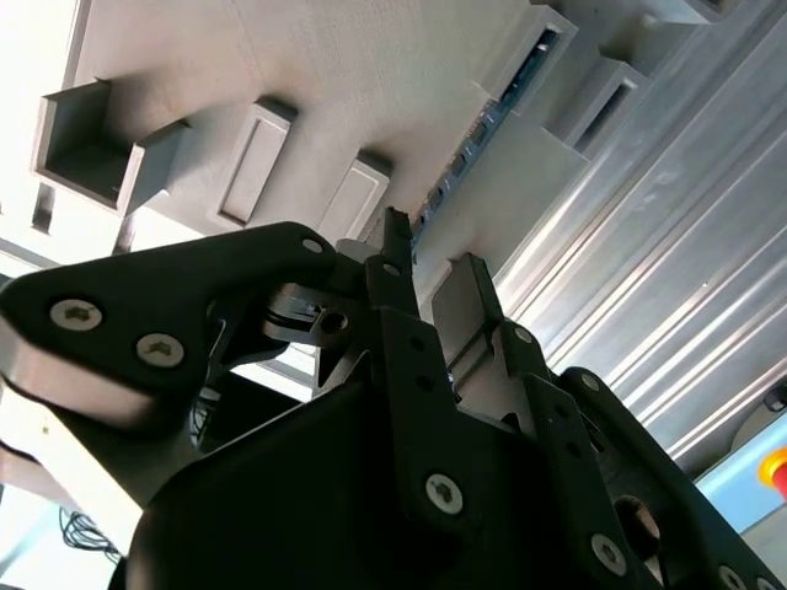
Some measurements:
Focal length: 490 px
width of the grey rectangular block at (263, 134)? 1.8 cm.
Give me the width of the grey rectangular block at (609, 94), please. 2.1 cm.
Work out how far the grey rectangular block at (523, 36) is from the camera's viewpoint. 17.8 cm.
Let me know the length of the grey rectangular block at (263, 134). 5.7 cm.
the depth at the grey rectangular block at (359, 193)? 21.7 cm.
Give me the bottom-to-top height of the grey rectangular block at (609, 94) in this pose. 2.7 cm.
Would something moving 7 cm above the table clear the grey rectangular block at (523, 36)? Yes.
